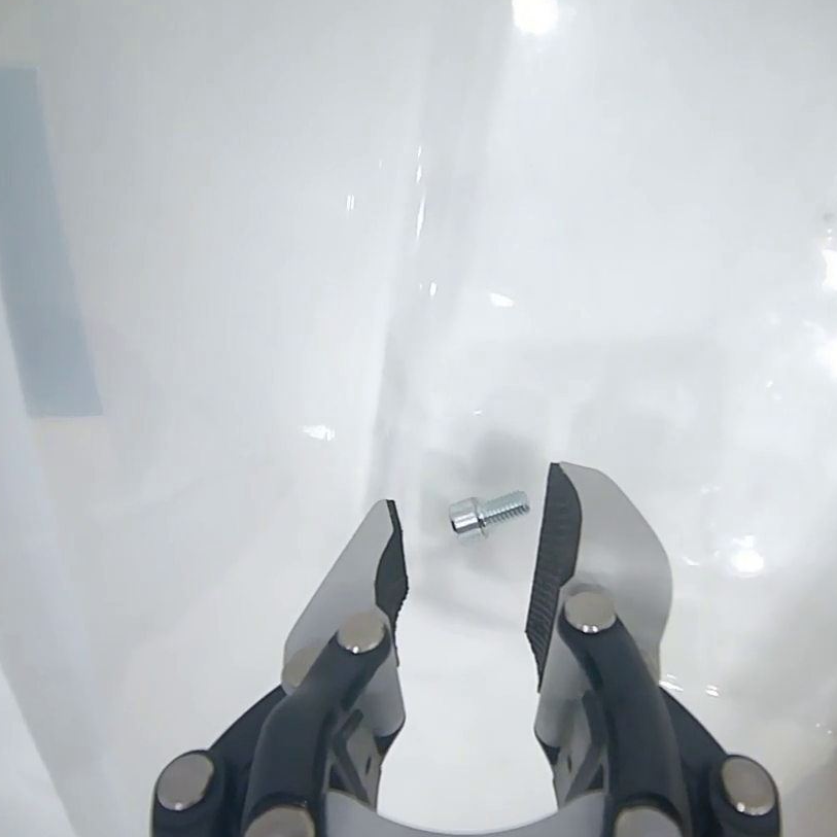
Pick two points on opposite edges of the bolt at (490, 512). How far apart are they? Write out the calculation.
Real span ~ 2.4 cm
Edge pixels: (450, 523), (528, 502)
Span in the image = sqrt((528 - 450)**2 + (523 - 502)**2) = 81 px
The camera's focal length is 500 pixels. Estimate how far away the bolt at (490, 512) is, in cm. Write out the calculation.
Depth = focal length * real span / span in the image = 500 * 2.4 / 81 = 14.8 cm
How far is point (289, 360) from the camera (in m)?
0.138
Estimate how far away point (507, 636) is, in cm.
17.6
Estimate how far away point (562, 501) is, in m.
0.109
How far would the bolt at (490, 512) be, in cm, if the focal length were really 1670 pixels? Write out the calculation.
Depth = focal length * real span / span in the image = 1670 * 2.4 / 81 = 49.5 cm
